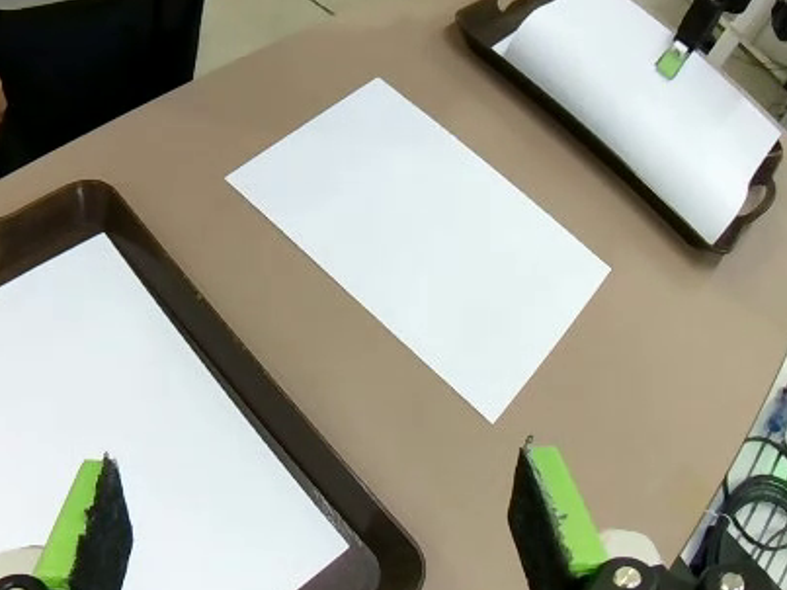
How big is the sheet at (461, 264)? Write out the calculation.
True size ≈ 29.5 cm
Endpoints: (306, 123), (552, 347)
Size in pixels = √((552 − 306)² + (347 − 123)²) = 333 px
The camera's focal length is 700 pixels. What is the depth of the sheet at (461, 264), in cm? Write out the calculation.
Depth = focal length × true size ÷ size in pixels = 700 × 29.5 ÷ 333 = 62.0 cm
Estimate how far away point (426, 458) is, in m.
0.490
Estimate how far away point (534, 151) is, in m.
0.678
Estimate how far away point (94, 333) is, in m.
0.489
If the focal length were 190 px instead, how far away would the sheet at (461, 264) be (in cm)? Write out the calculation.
Depth = focal length × true size ÷ size in pixels = 190 × 29.5 ÷ 333 = 16.8 cm
